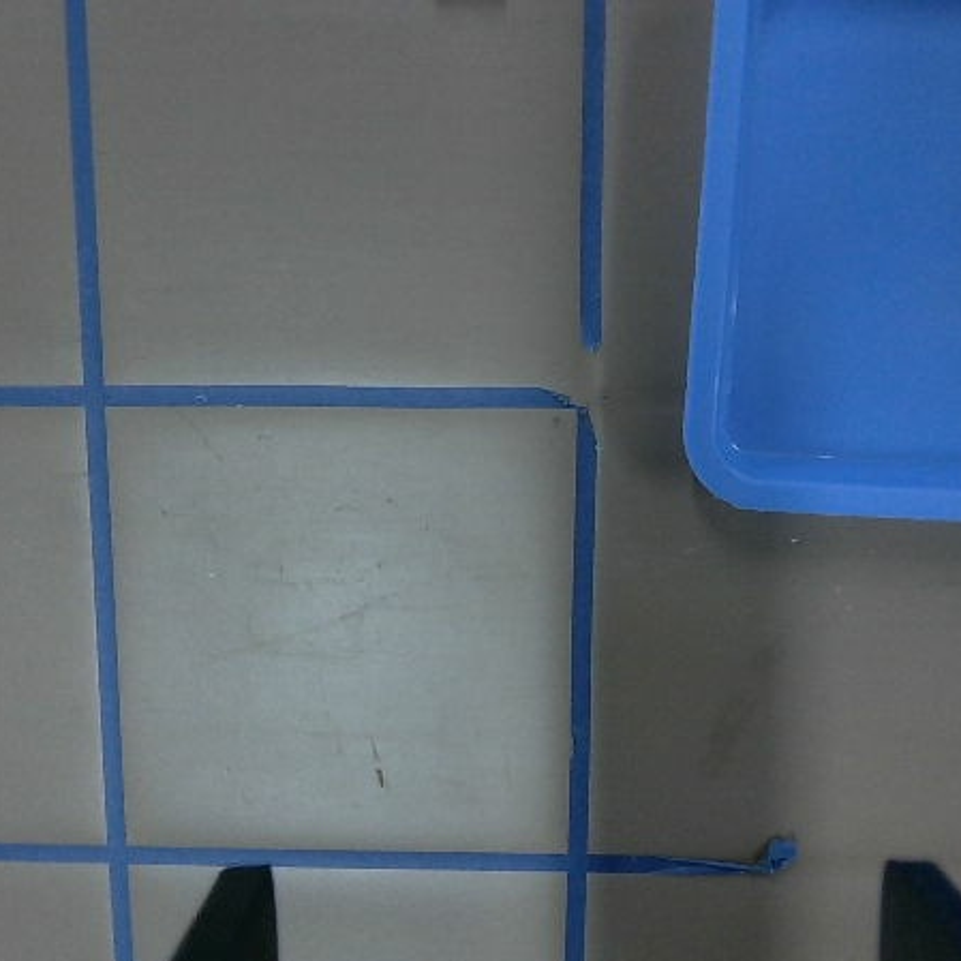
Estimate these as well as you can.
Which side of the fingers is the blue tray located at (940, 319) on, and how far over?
190 millimetres right
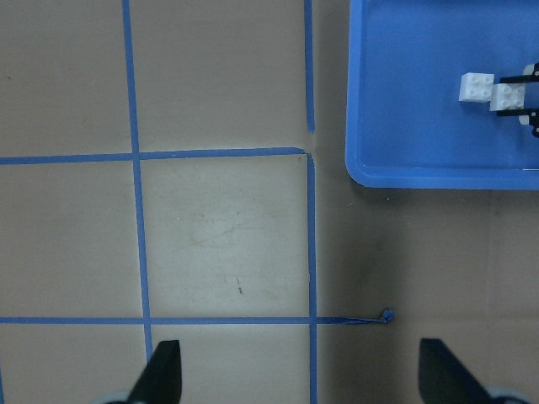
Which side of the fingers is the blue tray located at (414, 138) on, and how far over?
172 millimetres right
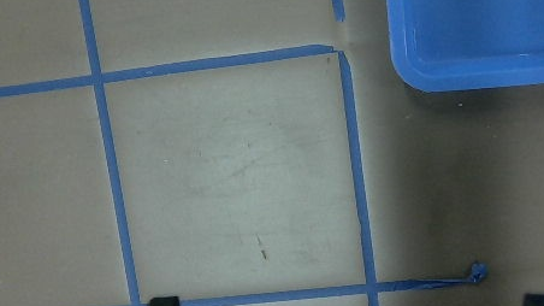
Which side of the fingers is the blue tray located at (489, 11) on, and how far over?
147 millimetres right
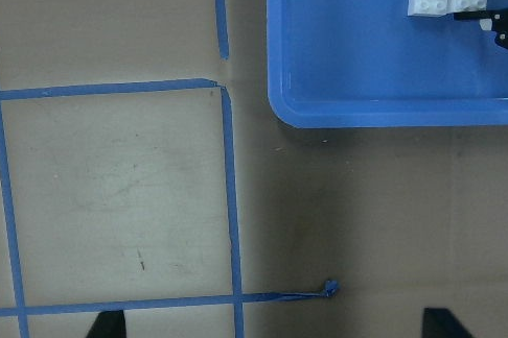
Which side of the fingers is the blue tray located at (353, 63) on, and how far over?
104 millimetres right
